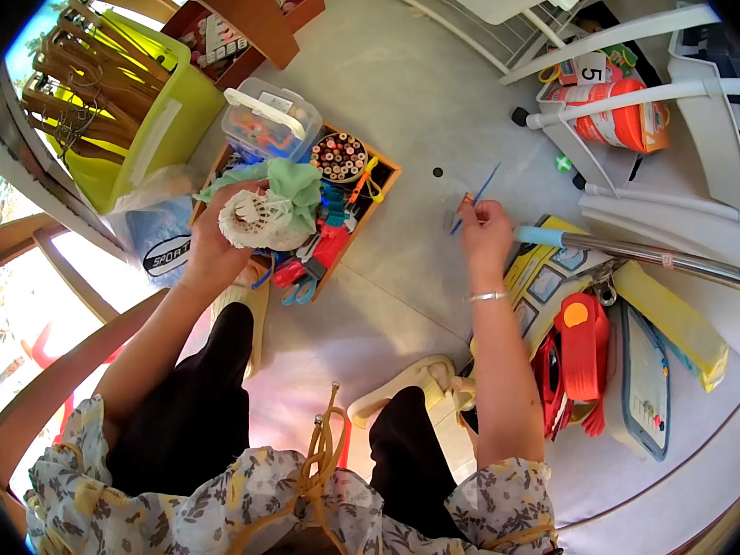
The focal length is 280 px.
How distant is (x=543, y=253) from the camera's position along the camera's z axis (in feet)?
1.255

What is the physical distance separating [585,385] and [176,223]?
600 millimetres

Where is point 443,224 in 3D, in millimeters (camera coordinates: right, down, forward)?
(121, -87, 452)

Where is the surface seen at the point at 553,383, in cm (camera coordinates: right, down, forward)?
(24.7, 14.1, 30.4)

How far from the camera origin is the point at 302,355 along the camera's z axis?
21.04 inches

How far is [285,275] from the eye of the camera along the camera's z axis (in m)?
0.362

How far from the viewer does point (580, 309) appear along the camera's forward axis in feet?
0.786

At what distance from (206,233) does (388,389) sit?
45.1cm

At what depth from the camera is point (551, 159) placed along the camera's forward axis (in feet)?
1.348

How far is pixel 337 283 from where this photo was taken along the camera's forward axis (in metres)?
0.480

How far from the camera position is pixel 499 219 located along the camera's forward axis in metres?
0.335

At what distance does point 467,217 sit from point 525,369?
20.7cm

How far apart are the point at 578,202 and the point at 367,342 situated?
1.675 ft

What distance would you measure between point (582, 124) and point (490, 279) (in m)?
0.288

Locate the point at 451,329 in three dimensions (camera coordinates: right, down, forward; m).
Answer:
(0.154, 0.099, 0.518)

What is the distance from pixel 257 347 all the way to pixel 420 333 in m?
0.306

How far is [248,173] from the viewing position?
28.3cm

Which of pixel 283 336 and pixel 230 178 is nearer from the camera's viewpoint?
pixel 230 178

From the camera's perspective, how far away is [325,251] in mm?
332
